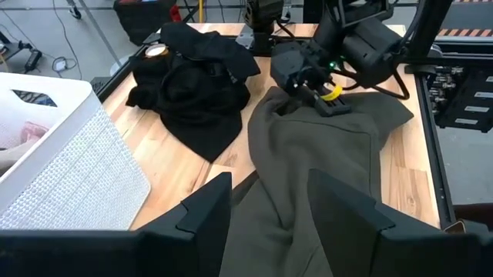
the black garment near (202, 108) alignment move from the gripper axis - Left by 4.2 in / down by 2.2 in
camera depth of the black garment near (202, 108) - 20.3 in
